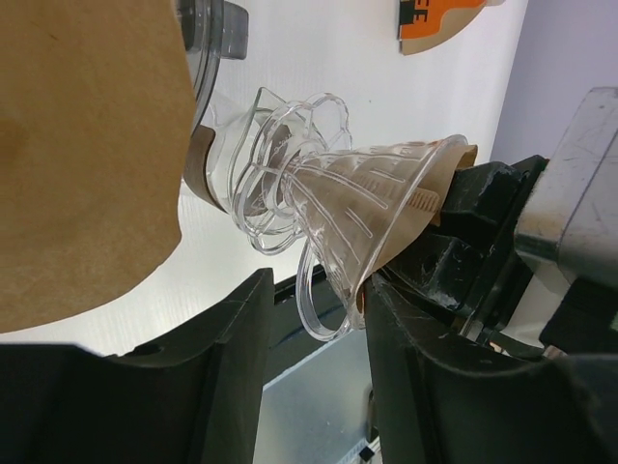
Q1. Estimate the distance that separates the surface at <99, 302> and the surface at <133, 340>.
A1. 0.308 metres

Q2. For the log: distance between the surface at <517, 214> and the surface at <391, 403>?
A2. 0.079 metres

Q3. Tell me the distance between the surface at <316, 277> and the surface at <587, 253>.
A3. 0.439 metres

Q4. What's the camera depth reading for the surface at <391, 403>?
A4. 0.082 metres

